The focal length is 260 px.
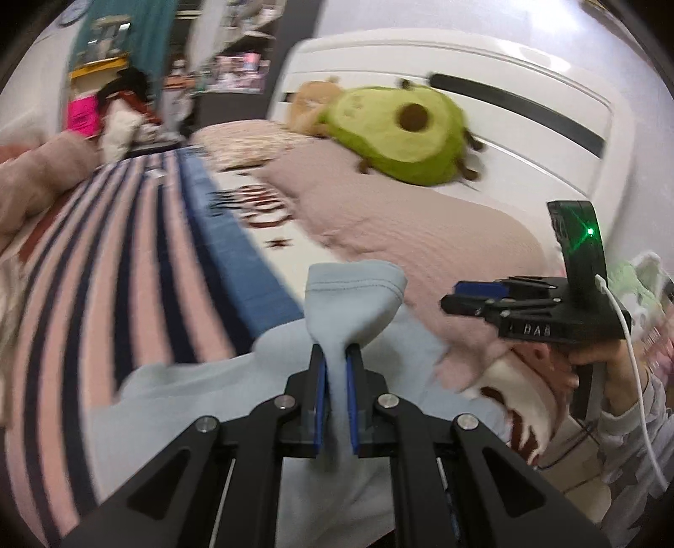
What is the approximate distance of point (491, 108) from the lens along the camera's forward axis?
0.461 m

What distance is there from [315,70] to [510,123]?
0.888m

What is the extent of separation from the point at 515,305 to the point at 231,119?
1.429 meters

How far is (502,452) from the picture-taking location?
4.8cm

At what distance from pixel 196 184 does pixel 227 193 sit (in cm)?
12.2

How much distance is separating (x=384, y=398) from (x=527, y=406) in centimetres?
26.5

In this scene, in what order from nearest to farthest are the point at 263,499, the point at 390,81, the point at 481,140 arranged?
1. the point at 263,499
2. the point at 481,140
3. the point at 390,81

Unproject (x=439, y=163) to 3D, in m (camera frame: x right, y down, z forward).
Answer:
(0.233, -0.268, 0.497)

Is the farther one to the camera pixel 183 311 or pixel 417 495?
pixel 183 311

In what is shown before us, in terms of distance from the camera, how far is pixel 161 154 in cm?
79.9

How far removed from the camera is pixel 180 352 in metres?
0.212

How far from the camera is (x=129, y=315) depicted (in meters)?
0.226

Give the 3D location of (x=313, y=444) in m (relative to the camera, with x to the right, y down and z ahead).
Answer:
(-0.006, 0.047, 0.065)

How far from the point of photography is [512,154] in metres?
0.463

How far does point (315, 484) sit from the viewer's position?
0.090m

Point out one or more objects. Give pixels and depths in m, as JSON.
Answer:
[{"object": "white headboard", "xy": [504, 127], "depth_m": 0.454}]

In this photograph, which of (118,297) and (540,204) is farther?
(540,204)

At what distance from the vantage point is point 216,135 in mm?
835
